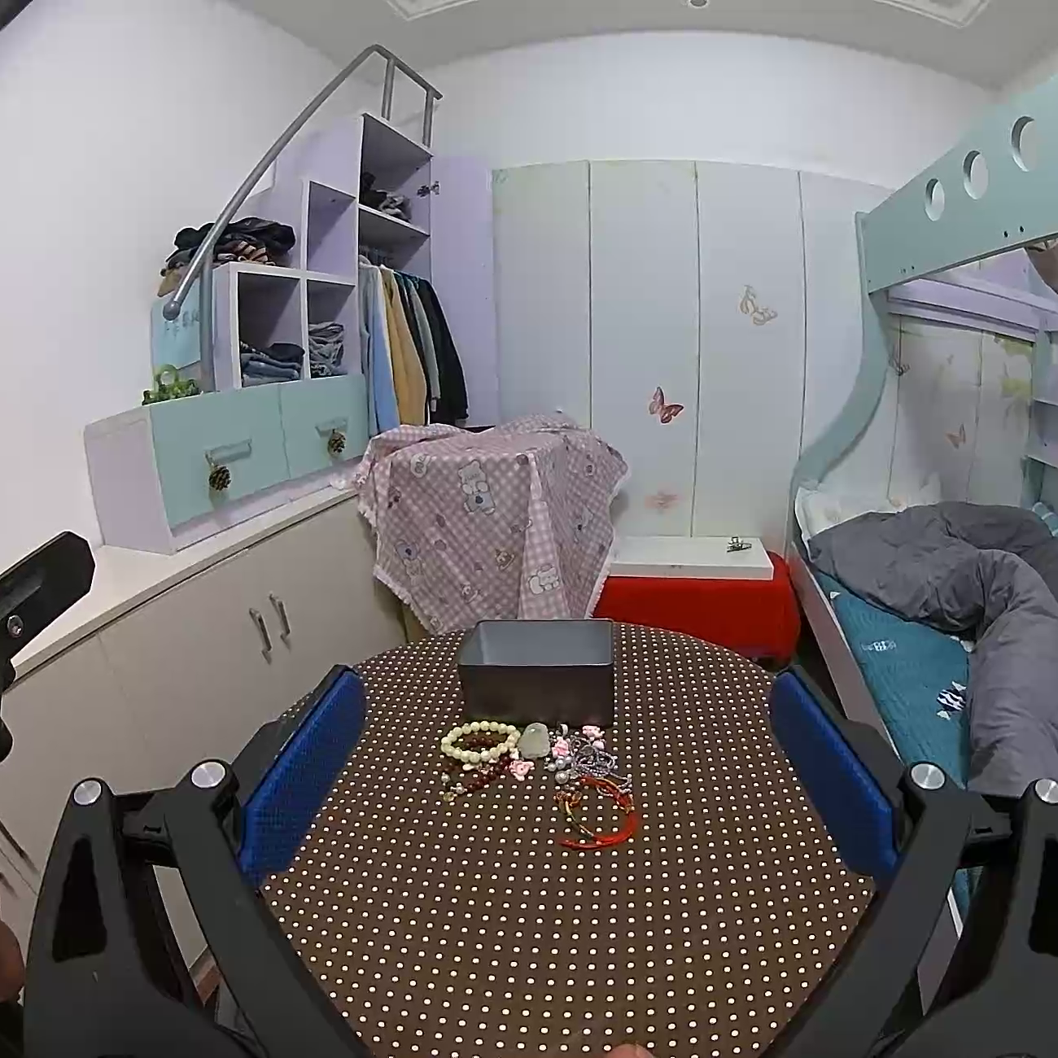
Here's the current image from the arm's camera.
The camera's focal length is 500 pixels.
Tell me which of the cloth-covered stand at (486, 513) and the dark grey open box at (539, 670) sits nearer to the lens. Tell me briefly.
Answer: The dark grey open box, I think.
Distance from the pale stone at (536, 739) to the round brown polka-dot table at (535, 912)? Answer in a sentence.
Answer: It comes to 17.9 cm.
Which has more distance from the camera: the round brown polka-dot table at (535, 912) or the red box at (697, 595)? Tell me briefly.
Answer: the red box
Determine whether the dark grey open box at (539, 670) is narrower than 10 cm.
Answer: no
